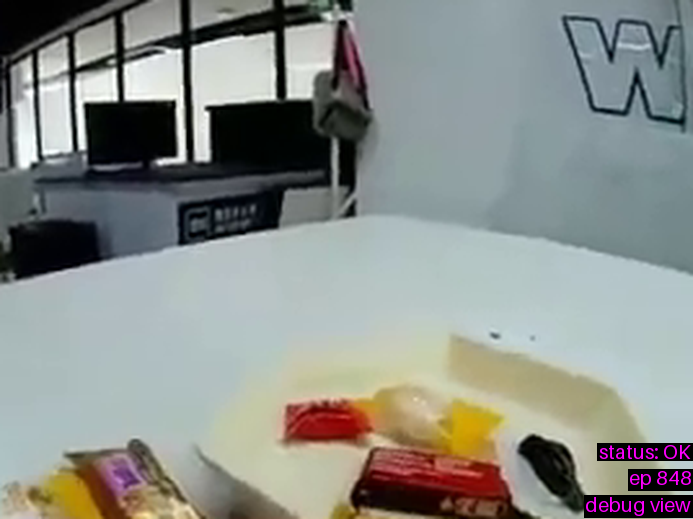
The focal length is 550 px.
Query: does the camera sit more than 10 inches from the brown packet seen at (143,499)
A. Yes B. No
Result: B
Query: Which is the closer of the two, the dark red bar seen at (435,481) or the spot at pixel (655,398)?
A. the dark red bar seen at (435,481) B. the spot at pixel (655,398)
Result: A
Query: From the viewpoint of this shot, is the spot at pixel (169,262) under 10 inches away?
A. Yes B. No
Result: B
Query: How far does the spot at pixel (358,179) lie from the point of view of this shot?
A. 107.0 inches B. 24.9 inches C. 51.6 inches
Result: A
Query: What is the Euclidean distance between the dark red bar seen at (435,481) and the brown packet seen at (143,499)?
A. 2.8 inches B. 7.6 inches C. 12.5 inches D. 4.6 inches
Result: D
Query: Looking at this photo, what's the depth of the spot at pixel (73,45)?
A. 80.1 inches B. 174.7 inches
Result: B
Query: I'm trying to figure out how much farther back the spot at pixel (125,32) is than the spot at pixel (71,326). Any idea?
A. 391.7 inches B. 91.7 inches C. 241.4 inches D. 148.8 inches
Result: D
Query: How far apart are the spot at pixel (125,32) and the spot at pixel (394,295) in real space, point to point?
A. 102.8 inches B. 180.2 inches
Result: B
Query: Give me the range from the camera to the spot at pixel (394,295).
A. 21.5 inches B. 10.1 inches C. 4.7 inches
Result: A
